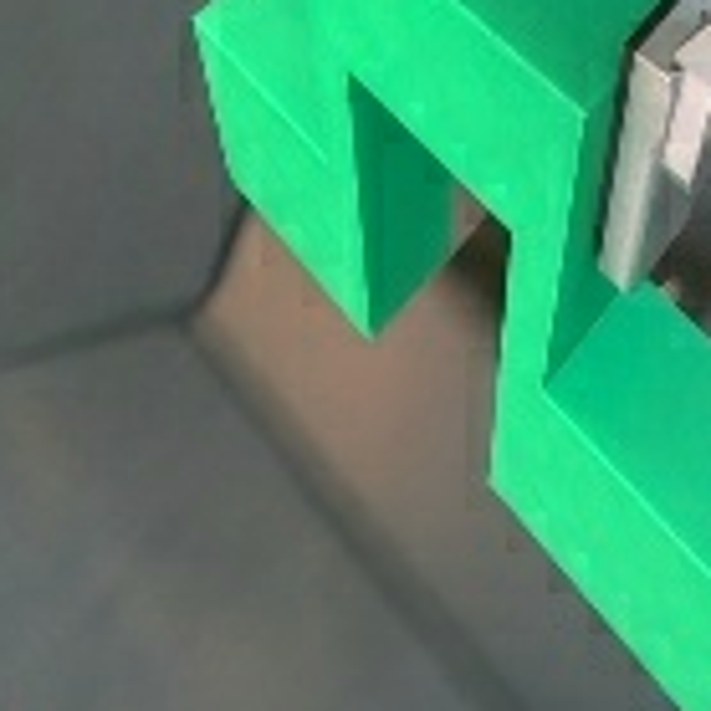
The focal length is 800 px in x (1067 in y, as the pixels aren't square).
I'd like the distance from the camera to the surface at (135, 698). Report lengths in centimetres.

48.3 centimetres

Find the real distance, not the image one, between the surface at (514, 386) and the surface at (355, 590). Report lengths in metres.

0.361 metres

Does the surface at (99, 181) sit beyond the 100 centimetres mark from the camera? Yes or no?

no

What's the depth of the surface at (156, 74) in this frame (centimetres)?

48.9 centimetres

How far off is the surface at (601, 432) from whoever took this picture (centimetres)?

14.4 centimetres

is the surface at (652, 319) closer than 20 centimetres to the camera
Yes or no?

yes

